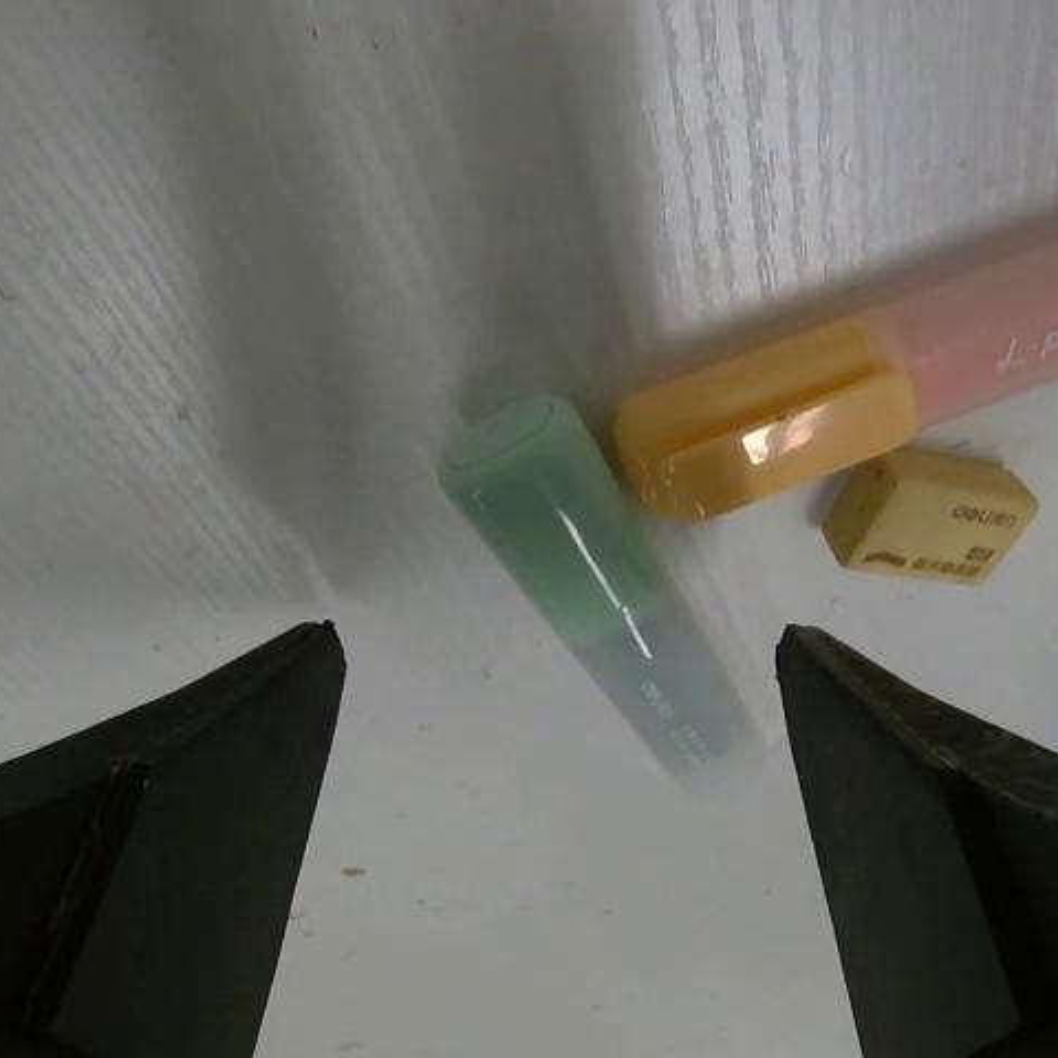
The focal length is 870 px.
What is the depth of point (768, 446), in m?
0.130
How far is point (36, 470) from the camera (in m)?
0.128
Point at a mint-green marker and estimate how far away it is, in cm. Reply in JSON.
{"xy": [525, 472], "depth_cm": 12.5}
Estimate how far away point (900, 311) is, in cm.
13.0
